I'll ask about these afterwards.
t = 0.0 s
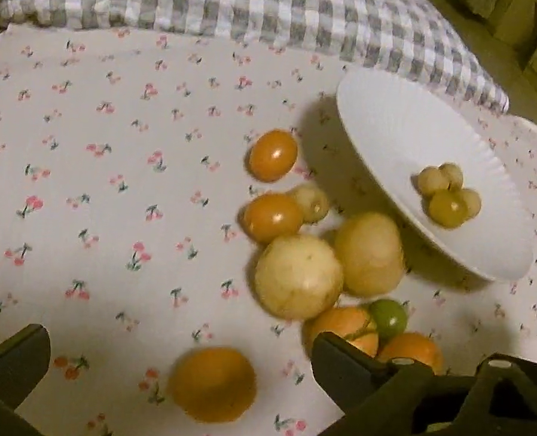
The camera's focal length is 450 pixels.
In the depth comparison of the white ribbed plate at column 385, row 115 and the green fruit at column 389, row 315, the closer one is the green fruit.
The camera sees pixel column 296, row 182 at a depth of 325 mm.
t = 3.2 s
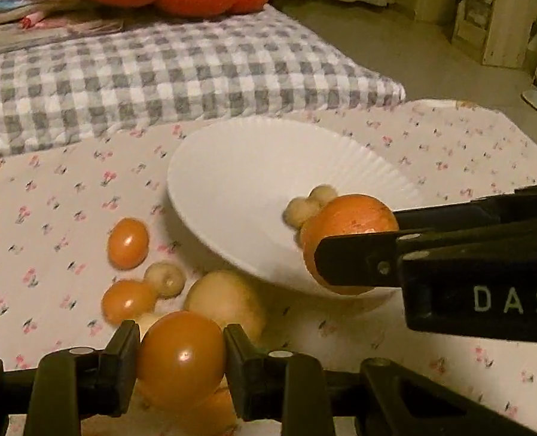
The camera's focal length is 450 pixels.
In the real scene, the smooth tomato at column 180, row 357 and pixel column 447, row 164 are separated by 422 mm, point to point.
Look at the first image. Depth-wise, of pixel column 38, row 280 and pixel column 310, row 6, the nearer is pixel column 38, row 280.
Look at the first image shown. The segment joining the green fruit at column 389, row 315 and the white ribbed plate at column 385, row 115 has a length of 188 mm.
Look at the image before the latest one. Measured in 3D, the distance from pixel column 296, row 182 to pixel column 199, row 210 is 79 mm.
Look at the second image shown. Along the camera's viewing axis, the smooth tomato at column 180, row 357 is 129 mm out.
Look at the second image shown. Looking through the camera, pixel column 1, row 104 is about 387 mm away.
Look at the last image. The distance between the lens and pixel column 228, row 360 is 131 mm.
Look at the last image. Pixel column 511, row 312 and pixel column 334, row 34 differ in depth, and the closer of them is pixel column 511, row 312.
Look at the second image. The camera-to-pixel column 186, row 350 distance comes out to 130 mm.
